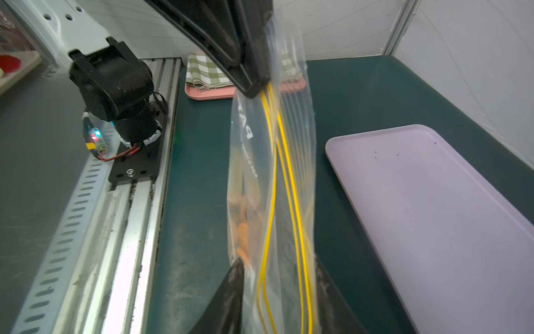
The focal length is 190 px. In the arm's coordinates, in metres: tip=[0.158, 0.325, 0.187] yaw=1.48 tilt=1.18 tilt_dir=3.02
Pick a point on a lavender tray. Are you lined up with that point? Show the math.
Lavender tray: at (433, 217)
Where the gripper would land, going straight down: (262, 309)
Error right in the image ≈ 0.278 m
Error up in the image ≈ 0.120 m
Image right, in the arm's axes = (cos(yaw), sin(yaw)) = (cos(1.48), sin(1.48)) = (0.091, 0.996)
Image up, in the arm's axes = (-sin(yaw), cos(yaw)) = (-0.996, 0.091)
Move = error right × image right + error up × image up = 0.278 × (0.091, 0.996) + 0.120 × (-0.996, 0.091) = (-0.094, 0.288) m
Target = tip + move = (0.158, 0.325) + (-0.094, 0.288) = (0.064, 0.613) m
Distance to move = √((-0.094)² + 0.288²) = 0.303 m
Lined up (within 0.02 m)? 0.303 ≥ 0.02, so no
